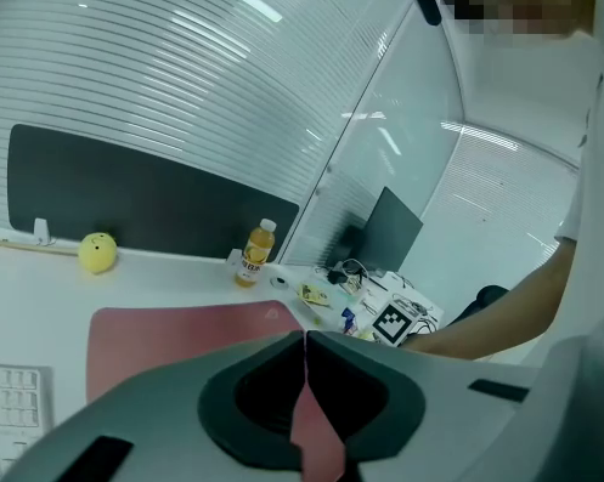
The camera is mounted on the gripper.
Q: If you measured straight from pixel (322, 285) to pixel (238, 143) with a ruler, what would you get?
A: 49.4 centimetres
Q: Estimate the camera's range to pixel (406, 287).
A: 125.7 centimetres
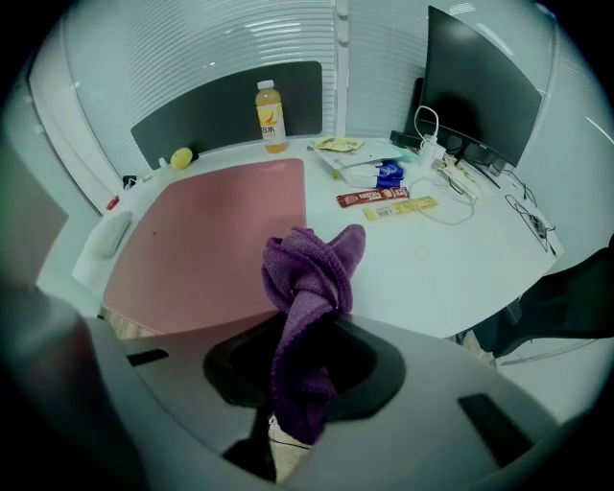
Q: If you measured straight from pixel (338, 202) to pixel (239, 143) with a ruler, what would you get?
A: 46.4 centimetres
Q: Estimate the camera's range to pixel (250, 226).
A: 21.0 centimetres
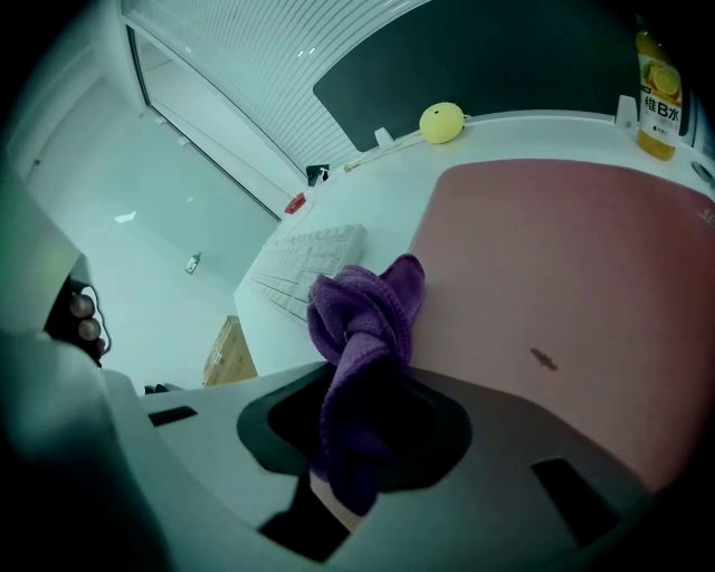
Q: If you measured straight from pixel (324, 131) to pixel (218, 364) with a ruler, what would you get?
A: 191.1 centimetres
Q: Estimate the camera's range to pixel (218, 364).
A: 123.0 centimetres
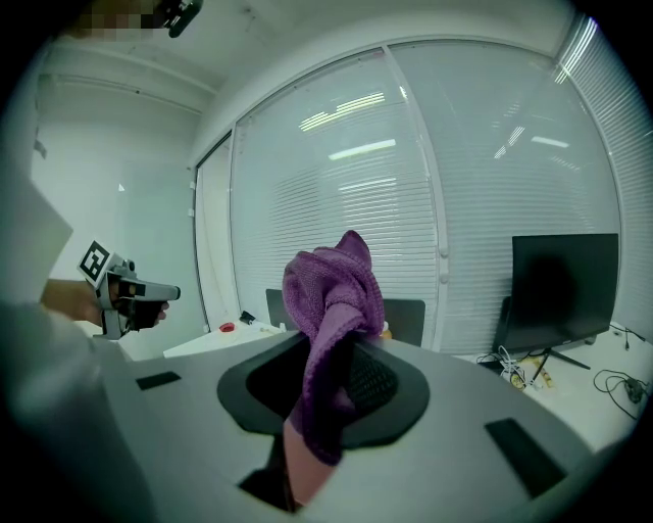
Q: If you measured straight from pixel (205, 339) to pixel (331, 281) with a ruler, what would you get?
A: 99.7 centimetres
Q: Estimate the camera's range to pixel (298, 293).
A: 10.8 centimetres
